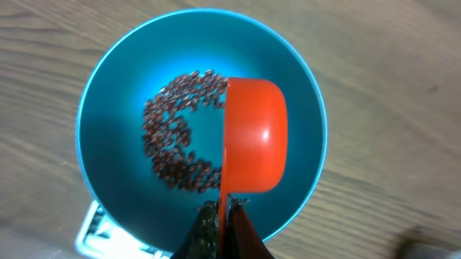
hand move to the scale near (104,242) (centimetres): 11.8 to the left, 11.9 down, 8.4 forward
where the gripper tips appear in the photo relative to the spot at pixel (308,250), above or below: above
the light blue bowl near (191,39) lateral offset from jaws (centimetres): 2.9 to the left
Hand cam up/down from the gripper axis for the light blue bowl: up
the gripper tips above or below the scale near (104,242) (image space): above
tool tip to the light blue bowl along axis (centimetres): 11.4
